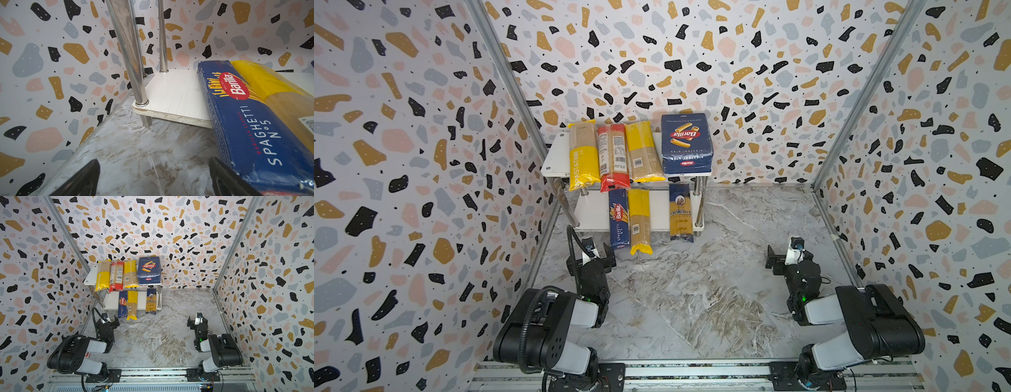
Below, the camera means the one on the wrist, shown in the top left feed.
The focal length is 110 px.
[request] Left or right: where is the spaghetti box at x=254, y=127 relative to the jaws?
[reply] right
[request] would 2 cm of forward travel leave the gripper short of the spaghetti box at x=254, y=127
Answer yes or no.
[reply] yes
